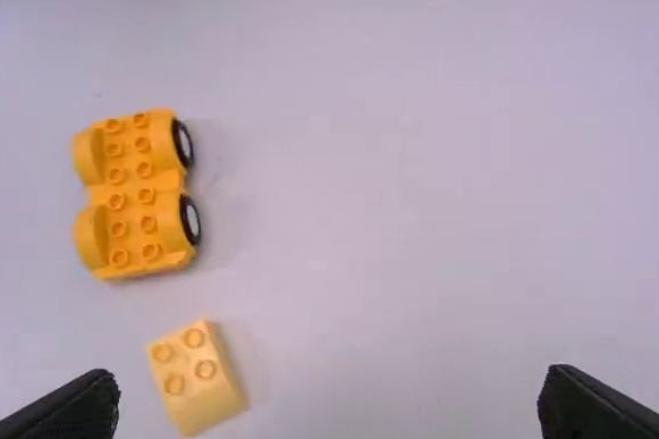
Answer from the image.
Query: Side of the paler yellow block at [197, 386] with respect to the end effector: left or right?
Result: left
Query: After going 35 mm forward, am I still short of the paler yellow block at [197, 386]? (yes/no)
Result: yes
